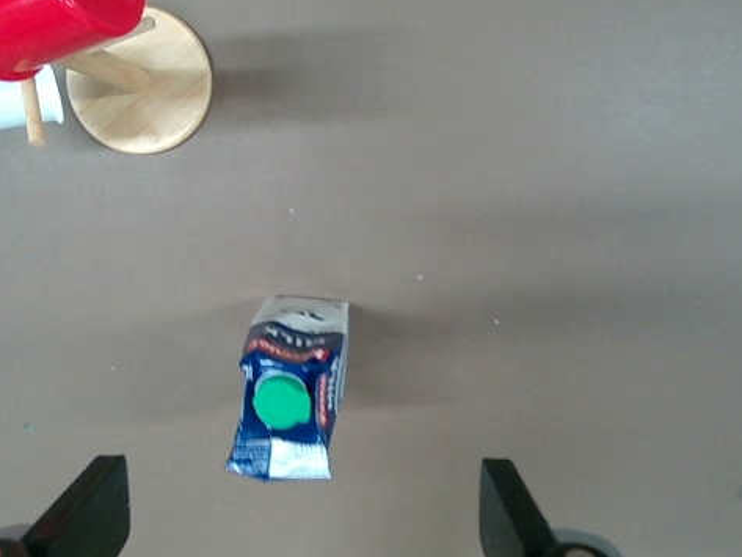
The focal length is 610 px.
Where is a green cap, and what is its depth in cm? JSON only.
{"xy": [283, 404], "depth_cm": 37.0}
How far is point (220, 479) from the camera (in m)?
0.597
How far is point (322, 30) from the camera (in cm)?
52.7
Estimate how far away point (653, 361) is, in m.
0.571
